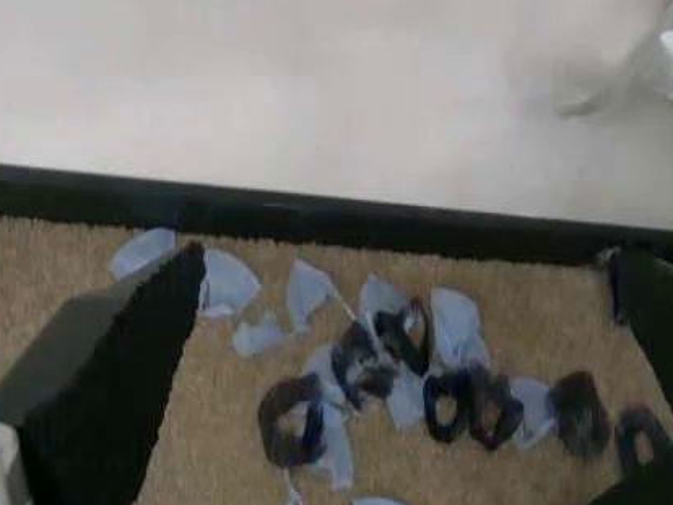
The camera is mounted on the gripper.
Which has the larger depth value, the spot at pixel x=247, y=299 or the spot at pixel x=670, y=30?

the spot at pixel x=247, y=299

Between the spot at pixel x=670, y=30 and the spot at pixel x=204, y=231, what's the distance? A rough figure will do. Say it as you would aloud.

thirty-seven centimetres

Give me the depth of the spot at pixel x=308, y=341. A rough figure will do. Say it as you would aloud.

forty-seven centimetres

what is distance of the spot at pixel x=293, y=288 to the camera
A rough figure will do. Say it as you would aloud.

forty-eight centimetres

